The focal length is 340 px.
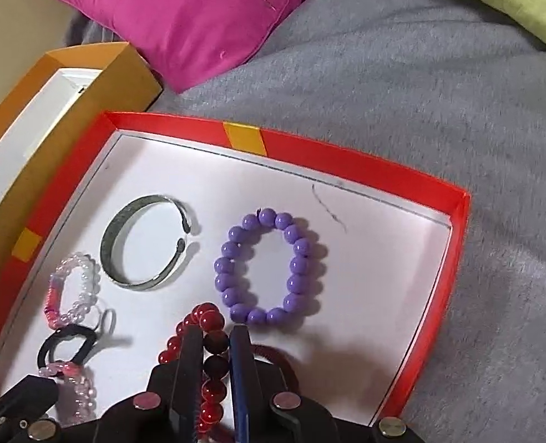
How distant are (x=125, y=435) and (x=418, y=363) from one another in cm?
9.9

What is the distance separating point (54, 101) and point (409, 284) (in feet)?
1.27

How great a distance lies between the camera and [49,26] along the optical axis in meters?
0.34

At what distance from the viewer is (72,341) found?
0.18 metres

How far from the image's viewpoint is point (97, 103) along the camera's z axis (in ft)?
0.78

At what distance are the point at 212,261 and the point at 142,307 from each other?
0.05 meters

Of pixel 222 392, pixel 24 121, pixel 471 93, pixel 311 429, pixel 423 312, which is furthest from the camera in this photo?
pixel 24 121

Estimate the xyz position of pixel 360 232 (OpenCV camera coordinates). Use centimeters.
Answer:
(4.4, 0.5, 16.6)

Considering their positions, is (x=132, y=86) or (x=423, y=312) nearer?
(x=423, y=312)

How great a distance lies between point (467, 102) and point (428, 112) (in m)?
0.03

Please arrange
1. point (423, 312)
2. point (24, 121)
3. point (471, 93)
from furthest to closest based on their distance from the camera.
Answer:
point (24, 121) → point (471, 93) → point (423, 312)

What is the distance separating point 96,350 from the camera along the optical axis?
0.566 ft

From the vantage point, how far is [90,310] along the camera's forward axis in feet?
0.61

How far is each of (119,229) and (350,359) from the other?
16.4 centimetres

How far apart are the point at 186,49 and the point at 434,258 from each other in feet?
0.81

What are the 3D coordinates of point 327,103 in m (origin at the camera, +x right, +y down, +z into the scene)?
(0.039, -0.080, 0.222)

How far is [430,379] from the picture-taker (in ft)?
0.42

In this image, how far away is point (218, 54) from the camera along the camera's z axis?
264 millimetres

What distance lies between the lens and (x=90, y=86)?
227 mm

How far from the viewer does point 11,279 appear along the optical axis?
0.676ft

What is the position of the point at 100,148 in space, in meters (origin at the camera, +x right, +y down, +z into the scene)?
(-0.138, -0.063, 0.250)

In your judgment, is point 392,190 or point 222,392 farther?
point 392,190

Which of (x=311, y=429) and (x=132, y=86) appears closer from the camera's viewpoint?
(x=311, y=429)
